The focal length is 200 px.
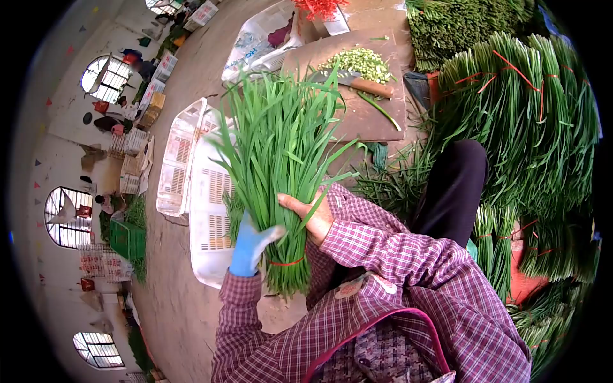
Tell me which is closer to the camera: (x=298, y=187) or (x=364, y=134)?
(x=298, y=187)

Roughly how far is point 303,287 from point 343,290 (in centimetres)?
15.7

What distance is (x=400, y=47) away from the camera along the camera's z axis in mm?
630

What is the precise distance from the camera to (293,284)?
15.32 inches

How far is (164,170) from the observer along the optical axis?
104.3 centimetres

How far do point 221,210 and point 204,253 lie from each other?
234 millimetres

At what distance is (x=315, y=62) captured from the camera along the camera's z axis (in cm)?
54.5

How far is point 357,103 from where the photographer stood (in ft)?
1.482

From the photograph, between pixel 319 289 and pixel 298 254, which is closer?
pixel 298 254

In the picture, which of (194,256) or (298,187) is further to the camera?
(194,256)

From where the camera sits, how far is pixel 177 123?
1086 millimetres

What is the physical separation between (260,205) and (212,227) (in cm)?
68.4

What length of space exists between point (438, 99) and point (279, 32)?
3.287 ft

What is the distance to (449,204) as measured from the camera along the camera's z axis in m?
0.317

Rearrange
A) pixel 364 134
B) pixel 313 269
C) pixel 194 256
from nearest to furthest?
pixel 364 134, pixel 313 269, pixel 194 256

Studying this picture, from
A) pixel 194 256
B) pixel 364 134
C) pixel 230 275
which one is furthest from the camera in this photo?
pixel 194 256

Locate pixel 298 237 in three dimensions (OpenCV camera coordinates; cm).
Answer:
(-1.9, 9.1, 34.8)

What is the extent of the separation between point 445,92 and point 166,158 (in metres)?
1.616

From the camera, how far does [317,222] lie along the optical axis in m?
0.306

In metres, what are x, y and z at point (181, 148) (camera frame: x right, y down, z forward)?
(-0.891, -0.268, 1.143)

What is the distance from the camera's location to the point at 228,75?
0.841 metres

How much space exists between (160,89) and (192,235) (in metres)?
3.090

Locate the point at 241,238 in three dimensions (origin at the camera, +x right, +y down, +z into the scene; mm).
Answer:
(-121, 92, 329)
